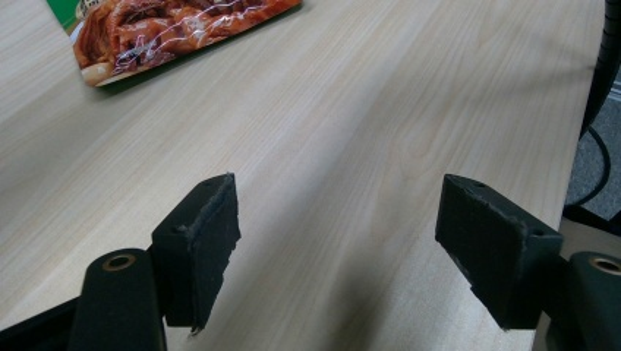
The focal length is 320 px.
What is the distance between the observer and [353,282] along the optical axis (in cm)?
13.4

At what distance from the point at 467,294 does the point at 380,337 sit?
4.1 cm

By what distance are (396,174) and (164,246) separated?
12.1cm

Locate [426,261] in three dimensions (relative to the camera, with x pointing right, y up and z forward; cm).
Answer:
(5.0, -3.7, 13.8)

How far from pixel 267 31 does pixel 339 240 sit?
0.517ft

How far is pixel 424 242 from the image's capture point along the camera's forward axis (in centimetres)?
14.2

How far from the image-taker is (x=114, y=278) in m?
0.057

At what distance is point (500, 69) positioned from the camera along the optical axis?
19.6cm

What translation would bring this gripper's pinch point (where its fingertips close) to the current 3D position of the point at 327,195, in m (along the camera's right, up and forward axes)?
(-0.002, -0.002, 0.042)

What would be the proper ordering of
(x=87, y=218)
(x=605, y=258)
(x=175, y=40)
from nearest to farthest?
(x=605, y=258)
(x=87, y=218)
(x=175, y=40)

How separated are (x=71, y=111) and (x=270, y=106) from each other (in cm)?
12.0

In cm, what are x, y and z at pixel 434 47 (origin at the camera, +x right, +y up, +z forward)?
(8.1, 8.4, 20.7)

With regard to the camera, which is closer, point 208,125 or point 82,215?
point 82,215

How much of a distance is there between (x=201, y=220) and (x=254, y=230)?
0.078 m

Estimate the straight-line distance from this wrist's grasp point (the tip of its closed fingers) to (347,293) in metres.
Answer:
0.046

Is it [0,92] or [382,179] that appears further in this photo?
[0,92]

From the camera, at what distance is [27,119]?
0.187 meters

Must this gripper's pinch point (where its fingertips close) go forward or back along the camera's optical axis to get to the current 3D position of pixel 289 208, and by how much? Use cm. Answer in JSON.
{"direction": "forward", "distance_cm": 3.9}

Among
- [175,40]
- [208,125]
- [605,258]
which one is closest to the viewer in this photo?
[605,258]

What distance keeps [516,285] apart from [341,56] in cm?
17.2

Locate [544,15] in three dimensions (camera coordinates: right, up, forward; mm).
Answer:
(164, 113, 221)

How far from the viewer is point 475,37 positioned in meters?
0.212

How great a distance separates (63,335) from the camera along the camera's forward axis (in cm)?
5.6

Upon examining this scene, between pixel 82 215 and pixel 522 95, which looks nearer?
pixel 82 215

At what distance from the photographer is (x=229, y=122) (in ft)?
0.594

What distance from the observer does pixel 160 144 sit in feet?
0.572

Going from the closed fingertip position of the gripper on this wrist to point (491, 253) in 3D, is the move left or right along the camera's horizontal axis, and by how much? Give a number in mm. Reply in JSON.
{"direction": "right", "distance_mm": 35}
